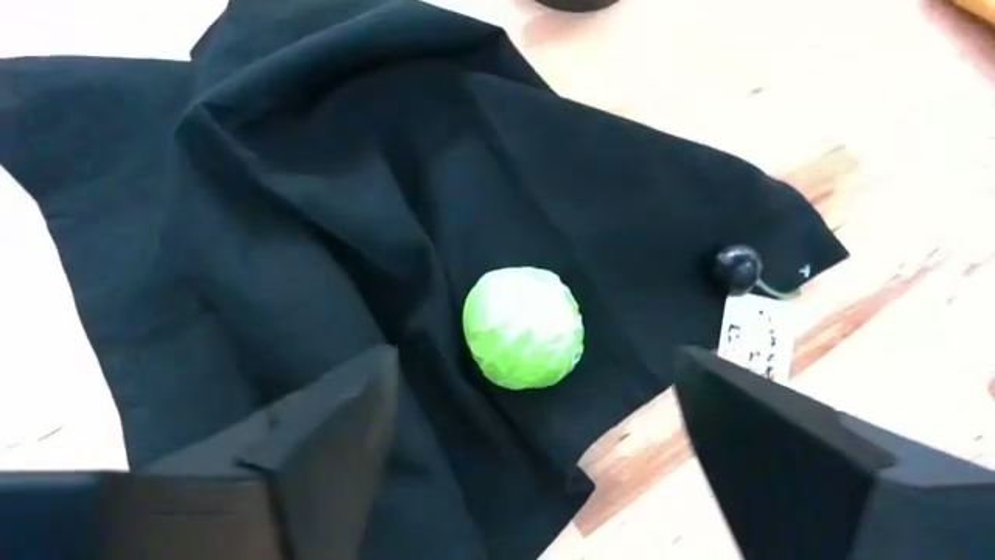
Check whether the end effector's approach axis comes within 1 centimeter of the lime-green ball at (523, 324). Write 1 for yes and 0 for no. 0
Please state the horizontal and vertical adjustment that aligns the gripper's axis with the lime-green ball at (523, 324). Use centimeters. Move the gripper 0.2 centimeters to the left and 2.2 centimeters down.
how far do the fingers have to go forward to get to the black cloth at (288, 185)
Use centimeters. Estimated 9.2 centimeters.
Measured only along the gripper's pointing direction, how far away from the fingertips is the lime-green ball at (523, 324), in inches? About 2.9 inches along the axis.
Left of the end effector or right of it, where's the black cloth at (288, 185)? I'm going with left.
